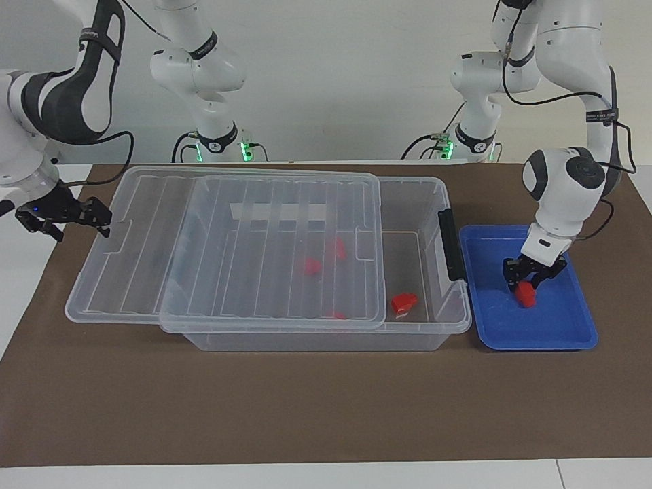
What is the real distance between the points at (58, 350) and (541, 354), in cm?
104.5
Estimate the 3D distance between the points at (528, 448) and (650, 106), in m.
1.81
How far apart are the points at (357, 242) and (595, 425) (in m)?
0.60
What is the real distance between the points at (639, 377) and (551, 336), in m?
0.19
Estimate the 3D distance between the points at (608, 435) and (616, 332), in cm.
23.9
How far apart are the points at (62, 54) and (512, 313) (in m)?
1.81
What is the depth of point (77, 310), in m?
0.75
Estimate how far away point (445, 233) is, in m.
0.89
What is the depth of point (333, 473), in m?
0.77
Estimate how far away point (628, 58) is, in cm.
167.8
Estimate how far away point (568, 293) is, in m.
0.99
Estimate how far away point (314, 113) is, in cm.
184.4
